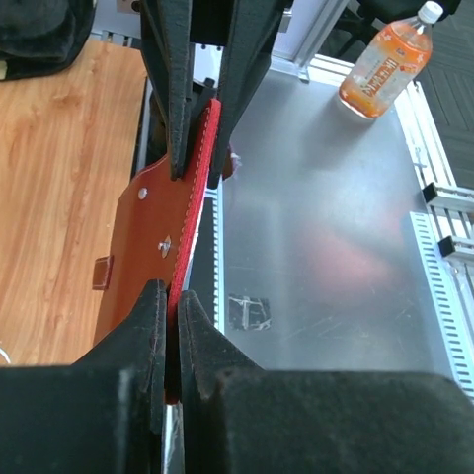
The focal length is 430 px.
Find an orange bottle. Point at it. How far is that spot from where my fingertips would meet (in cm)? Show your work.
Where the fingertips would meet: pixel (175, 294), depth ~ 14.9 cm
Orange bottle: pixel (392, 61), depth ~ 70.8 cm
Forward = object depth - fingertip depth = 70.8 - 14.9 = 55.9 cm
Right of the fingertips ~ 36.1 cm
Down from the fingertips ~ -31.9 cm
Total distance = sqrt(forward**2 + right**2 + down**2) = sqrt(55.9**2 + 36.1**2 + (-31.9)**2) = 73.8 cm
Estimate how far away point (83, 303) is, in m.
0.506
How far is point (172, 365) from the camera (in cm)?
11.8
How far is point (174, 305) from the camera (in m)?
0.131
